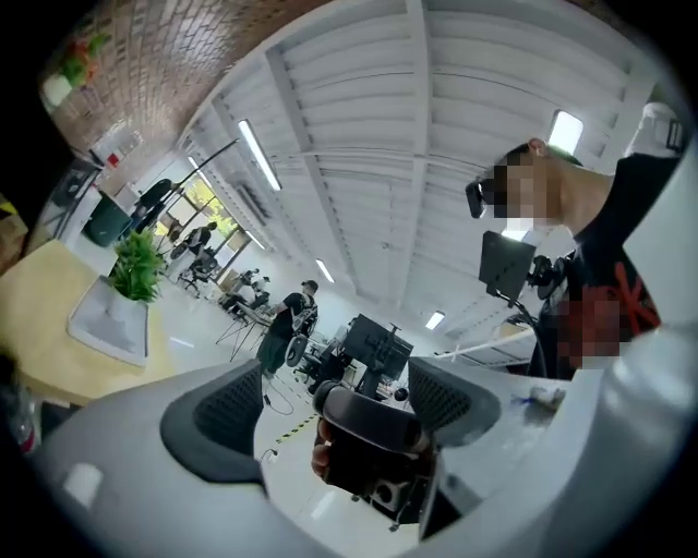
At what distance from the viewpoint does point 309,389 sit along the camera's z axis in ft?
9.153

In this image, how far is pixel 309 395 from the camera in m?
2.585

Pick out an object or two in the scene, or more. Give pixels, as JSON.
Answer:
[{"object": "plant", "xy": [136, 267]}]
